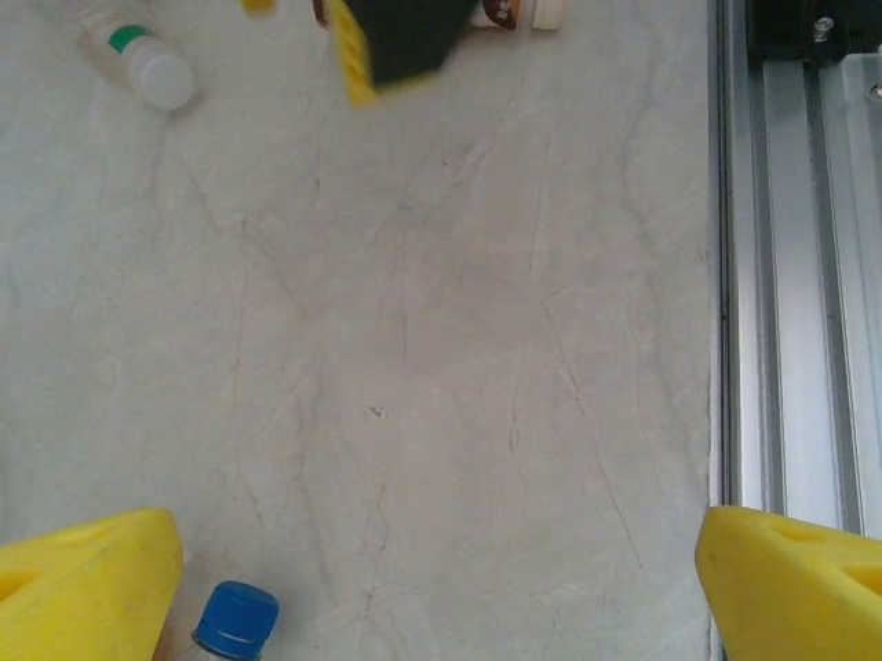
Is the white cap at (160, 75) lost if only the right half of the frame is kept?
yes
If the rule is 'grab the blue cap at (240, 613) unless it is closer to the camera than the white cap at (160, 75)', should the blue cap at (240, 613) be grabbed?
no
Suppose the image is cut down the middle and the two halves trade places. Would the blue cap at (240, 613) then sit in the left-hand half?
no
